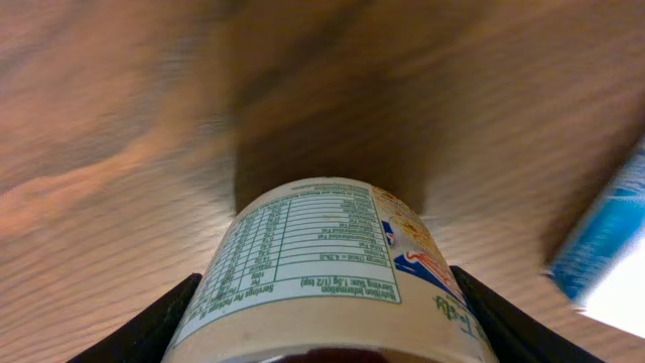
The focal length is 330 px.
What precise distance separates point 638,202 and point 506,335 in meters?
0.07

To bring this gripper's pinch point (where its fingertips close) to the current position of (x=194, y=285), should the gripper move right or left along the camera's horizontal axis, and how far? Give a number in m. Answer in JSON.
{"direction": "left", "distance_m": 0.029}

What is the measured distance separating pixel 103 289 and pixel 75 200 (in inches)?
1.56

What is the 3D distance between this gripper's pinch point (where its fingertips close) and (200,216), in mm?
54

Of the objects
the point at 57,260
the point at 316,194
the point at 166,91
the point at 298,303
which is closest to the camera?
the point at 298,303

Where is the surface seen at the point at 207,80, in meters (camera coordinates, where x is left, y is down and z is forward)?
(0.035, -0.032, 0.103)

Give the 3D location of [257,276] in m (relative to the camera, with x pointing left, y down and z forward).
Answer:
(0.011, 0.017, 0.059)

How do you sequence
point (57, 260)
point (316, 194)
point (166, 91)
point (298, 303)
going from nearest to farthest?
point (298, 303)
point (316, 194)
point (166, 91)
point (57, 260)

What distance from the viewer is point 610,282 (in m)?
0.10

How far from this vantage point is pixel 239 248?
2.78 inches

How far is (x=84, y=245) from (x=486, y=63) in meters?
0.16

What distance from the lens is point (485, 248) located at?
0.385ft

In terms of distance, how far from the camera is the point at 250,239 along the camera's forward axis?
72mm

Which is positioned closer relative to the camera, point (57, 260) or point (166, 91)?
point (166, 91)

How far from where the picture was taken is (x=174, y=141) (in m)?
0.11

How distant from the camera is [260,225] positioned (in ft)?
0.25

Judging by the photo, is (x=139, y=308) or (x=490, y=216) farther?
(x=139, y=308)

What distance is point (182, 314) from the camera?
7.2cm

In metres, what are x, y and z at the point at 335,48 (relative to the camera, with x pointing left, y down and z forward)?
(-0.005, -0.039, 0.098)

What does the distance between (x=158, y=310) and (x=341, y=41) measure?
0.09m

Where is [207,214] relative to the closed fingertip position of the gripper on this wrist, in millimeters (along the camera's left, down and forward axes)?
(41, -22, 24)

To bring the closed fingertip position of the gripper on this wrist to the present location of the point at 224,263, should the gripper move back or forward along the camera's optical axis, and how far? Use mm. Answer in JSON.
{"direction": "back", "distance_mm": 26}

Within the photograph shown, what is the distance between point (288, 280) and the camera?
0.184 feet

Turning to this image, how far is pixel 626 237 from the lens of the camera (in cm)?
9.8

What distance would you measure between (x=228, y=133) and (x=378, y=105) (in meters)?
0.05

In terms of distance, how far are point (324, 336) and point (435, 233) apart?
0.264 ft

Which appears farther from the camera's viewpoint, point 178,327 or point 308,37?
point 308,37
